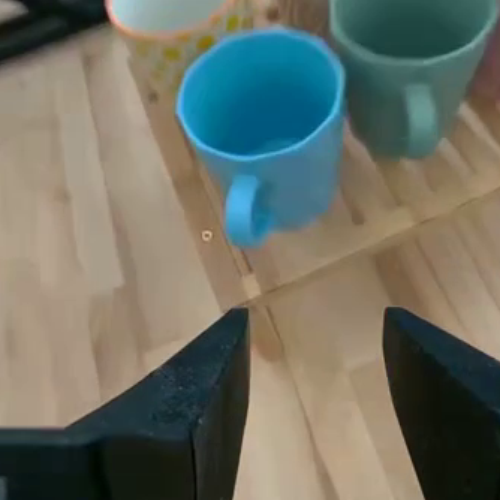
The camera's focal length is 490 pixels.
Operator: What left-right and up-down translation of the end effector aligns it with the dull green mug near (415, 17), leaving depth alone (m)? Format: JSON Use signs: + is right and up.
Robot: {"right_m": 0.076, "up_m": 0.080}
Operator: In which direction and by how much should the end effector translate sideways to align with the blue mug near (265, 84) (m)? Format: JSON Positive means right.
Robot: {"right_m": -0.017}
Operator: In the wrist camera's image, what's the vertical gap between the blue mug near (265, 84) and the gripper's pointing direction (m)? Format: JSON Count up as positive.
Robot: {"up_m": 0.041}
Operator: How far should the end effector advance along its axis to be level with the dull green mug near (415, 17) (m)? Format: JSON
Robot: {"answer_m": 0.233}
